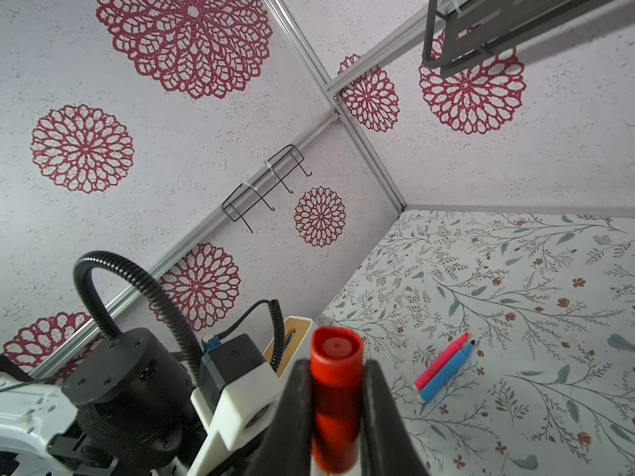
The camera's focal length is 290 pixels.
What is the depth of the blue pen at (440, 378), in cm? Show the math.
Real size ~ 12.0 cm
Edges: (420, 401), (474, 343)
Size in the image = sqrt((474 - 420)**2 + (401 - 343)**2) = 79 px
Distance = focal length * real size / size in the image = 290 * 12.0 / 79 = 44.1 cm
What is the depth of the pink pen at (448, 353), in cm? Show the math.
Real size ~ 12.0 cm
Edges: (415, 388), (468, 334)
Size in the image = sqrt((468 - 415)**2 + (388 - 334)**2) = 76 px
Distance = focal length * real size / size in the image = 290 * 12.0 / 76 = 45.8 cm
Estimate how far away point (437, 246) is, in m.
0.69
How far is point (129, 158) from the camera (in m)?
0.63
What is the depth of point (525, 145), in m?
0.55
